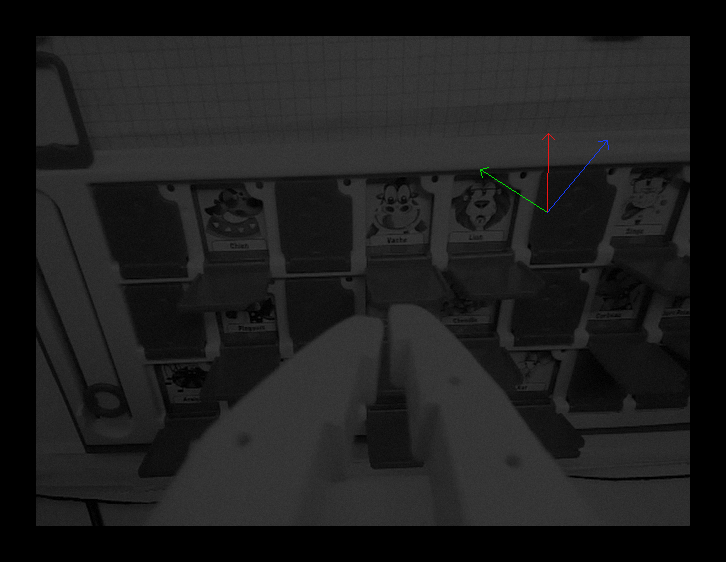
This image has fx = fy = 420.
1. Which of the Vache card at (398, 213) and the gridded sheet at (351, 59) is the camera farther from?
Vache card
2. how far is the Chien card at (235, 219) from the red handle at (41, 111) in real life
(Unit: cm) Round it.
7
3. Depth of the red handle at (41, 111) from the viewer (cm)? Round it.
13
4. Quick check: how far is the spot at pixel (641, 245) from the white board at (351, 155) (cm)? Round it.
12
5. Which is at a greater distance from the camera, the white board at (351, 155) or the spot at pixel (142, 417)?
spot at pixel (142, 417)
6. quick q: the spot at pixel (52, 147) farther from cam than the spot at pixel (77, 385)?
nope
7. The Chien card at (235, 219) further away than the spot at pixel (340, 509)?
nope
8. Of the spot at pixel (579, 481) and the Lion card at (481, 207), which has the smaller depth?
Lion card at (481, 207)
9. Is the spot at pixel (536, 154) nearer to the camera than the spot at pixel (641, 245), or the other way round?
spot at pixel (536, 154)
